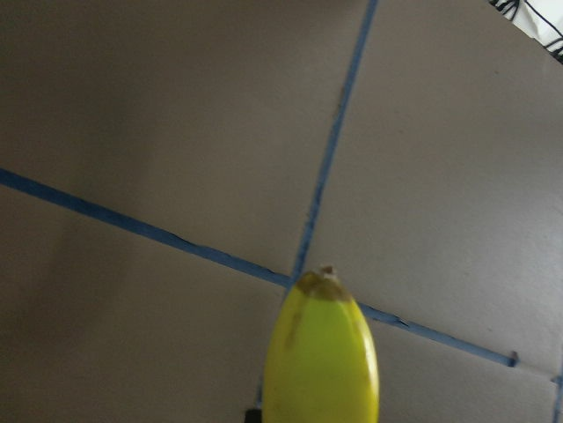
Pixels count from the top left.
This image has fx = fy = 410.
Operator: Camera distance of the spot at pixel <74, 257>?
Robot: 30.0 cm
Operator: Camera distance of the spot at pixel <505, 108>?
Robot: 50.1 cm
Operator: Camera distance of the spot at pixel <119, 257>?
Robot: 31.3 cm
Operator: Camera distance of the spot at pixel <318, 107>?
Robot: 39.1 cm
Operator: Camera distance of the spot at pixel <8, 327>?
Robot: 28.1 cm
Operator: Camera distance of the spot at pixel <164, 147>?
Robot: 33.0 cm
